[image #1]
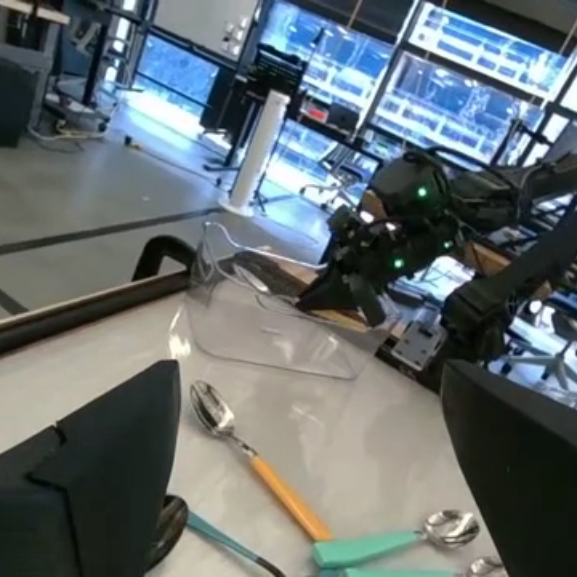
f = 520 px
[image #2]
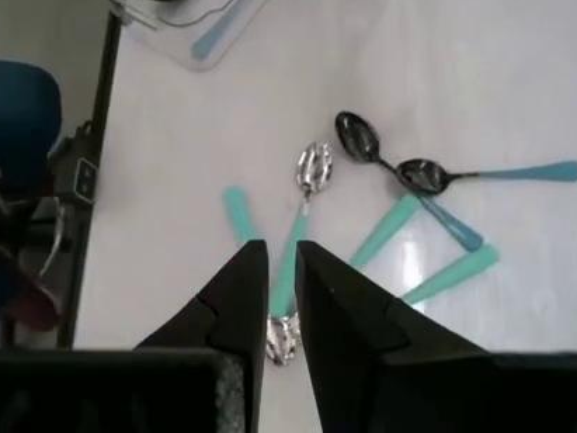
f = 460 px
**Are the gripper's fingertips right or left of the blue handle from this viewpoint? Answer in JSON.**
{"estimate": "left"}

